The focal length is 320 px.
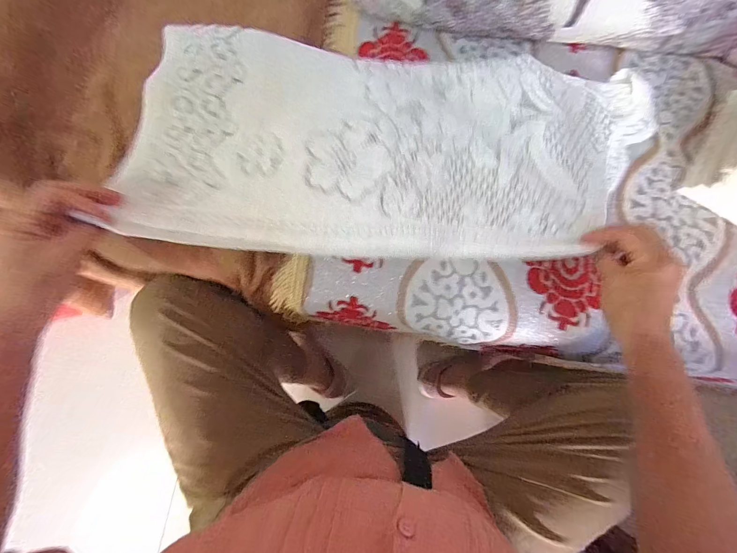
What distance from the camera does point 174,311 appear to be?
16.88 inches

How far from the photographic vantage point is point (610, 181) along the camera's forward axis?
1.568ft

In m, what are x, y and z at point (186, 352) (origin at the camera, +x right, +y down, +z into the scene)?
(-0.241, 0.100, 0.428)

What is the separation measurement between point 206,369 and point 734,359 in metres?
0.735

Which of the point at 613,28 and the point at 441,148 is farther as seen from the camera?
the point at 613,28

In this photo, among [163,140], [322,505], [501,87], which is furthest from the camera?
[501,87]

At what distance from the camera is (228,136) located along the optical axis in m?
0.403

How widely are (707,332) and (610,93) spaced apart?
0.369 metres

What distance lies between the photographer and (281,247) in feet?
1.188

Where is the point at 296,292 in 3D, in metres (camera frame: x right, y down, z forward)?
(-0.101, 0.022, 0.456)

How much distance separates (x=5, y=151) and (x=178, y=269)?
0.214 meters

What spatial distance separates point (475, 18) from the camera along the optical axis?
47.4 cm

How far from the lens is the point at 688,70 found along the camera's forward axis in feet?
1.715

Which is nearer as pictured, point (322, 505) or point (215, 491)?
point (322, 505)

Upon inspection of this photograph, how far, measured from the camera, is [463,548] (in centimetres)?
23.0

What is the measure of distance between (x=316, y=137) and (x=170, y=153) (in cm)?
17.3

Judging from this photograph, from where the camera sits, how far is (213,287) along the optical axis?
0.490m

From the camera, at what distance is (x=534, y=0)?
44.1 cm

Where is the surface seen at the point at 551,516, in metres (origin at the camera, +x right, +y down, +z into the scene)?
(0.221, 0.290, 0.393)

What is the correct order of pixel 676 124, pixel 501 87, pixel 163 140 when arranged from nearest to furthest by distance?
pixel 163 140 < pixel 501 87 < pixel 676 124

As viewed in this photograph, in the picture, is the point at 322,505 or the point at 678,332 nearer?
the point at 322,505

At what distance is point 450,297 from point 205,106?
402mm

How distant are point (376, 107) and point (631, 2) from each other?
1.215 ft
